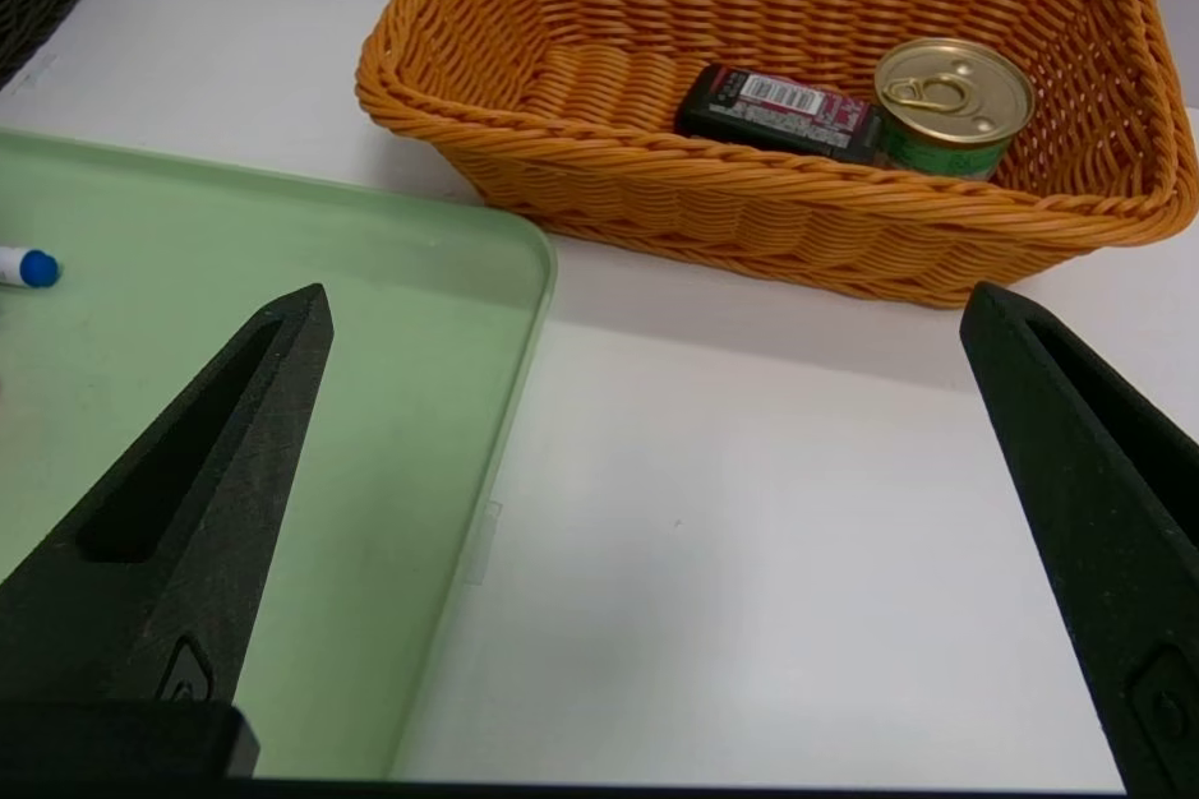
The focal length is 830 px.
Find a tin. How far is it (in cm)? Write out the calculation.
Position in the image: (954, 93)
Opposite edges: (876, 96), (1029, 119)
Size in pixels = √((1029 − 876)² + (119 − 96)²) = 155 px
Physical size ≈ 6.3 cm
Depth = focal length × physical size ÷ size in pixels = 830 × 6.3 ÷ 155 = 33.7 cm
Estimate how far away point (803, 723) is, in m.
0.255
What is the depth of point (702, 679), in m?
0.262
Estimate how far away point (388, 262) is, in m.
0.360
